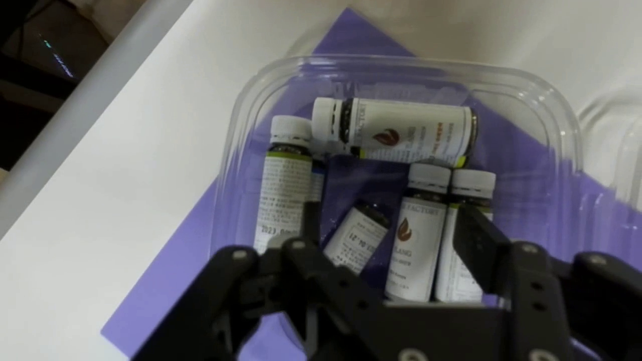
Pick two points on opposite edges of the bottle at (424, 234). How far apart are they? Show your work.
Real size ≈ 2.3 cm
Opposite edges: (397, 229), (441, 238)
Size in the image = √((441 - 397)² + (238 - 229)²) = 45 px
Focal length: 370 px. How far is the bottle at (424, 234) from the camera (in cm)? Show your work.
Distance from the camera = focal length × real size / size in the image = 370 × 2.3 / 45 = 18.9 cm
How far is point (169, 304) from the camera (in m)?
0.233
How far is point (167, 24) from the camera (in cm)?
24.2
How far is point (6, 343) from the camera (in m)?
0.243
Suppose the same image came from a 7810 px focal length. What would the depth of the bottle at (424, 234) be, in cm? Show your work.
Distance from the camera = focal length × real size / size in the image = 7810 × 2.3 / 45 = 399.2 cm
